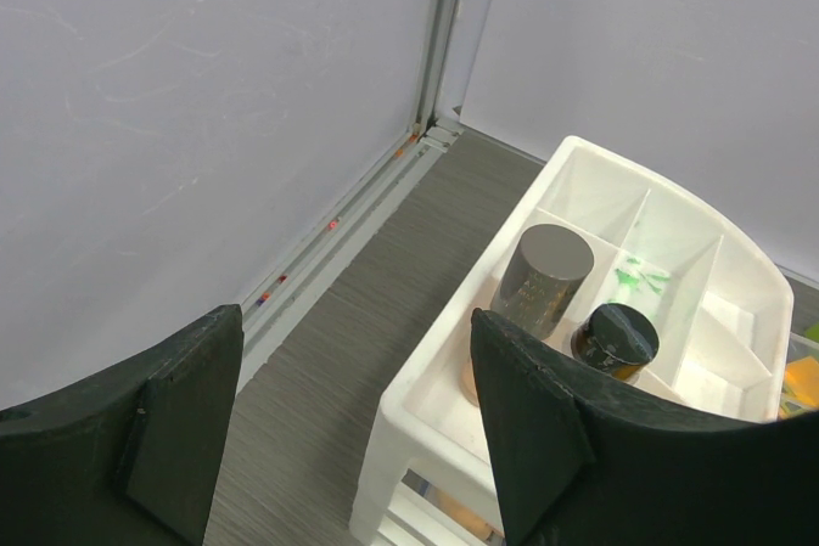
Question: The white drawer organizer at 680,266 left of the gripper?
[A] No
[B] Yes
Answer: A

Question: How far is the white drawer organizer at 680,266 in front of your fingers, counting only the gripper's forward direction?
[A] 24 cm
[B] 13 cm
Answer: B

